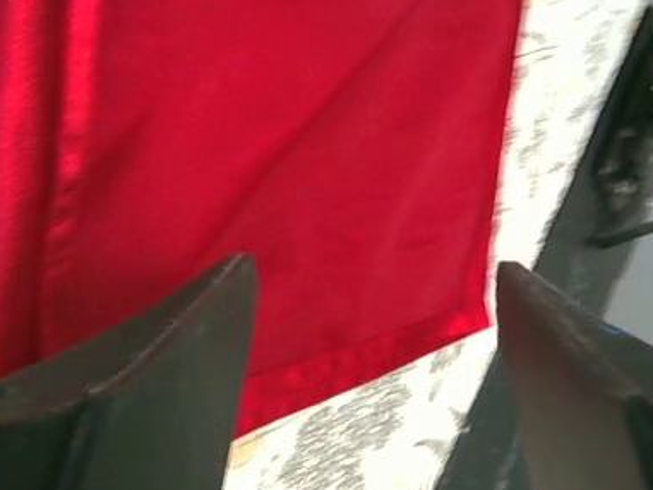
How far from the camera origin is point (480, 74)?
11.10 inches

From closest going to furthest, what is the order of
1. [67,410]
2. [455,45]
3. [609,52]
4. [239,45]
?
[67,410] → [239,45] → [455,45] → [609,52]

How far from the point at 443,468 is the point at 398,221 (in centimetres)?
14.4

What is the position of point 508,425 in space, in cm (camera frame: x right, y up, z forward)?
(10.3, -10.2, 38.2)

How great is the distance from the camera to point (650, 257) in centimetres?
52.1

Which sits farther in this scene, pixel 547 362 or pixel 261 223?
pixel 261 223

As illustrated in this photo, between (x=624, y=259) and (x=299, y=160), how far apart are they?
0.344 meters

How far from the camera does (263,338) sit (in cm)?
22.4

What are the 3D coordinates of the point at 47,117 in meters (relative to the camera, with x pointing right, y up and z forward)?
(-0.062, 0.029, 0.153)

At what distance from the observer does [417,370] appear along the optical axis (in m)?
0.300

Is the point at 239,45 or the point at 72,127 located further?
the point at 239,45

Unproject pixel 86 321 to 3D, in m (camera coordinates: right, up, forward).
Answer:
(-0.060, -0.019, 0.176)

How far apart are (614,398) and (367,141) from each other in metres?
0.175

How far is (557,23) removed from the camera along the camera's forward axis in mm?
327

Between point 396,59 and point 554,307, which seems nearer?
point 554,307

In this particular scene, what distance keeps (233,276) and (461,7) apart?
0.179 m

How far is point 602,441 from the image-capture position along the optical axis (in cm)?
7.7

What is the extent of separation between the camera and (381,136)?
0.244 metres

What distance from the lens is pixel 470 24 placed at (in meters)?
0.269

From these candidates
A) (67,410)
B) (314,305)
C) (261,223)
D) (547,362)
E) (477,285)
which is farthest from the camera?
(477,285)

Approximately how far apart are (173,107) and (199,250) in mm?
42

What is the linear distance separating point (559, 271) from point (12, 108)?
0.324 metres

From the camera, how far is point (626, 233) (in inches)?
17.42
